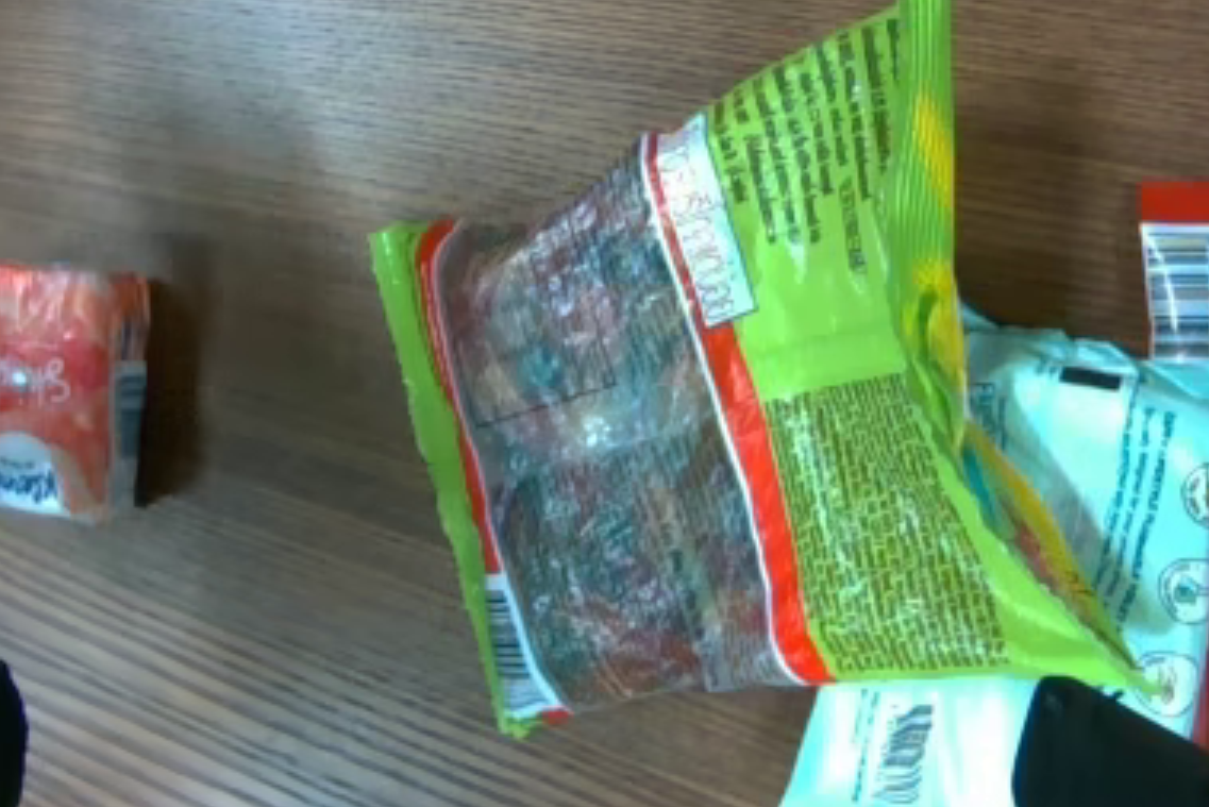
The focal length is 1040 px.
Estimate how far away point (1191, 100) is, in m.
0.224
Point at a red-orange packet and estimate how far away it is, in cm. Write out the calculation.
Pixel: (52, 317)
Edge pixels: (45, 512), (59, 270)
Size in pixels = sqrt((59 - 45)**2 + (512 - 270)**2) = 242 px
True size ~ 7.0 cm
Distance from the camera = focal length * true size / size in pixels = 1040 * 7.0 / 242 = 30.1 cm
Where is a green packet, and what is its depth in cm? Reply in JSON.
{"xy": [738, 518], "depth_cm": 22.0}
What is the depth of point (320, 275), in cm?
30.2
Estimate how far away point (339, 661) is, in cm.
29.8
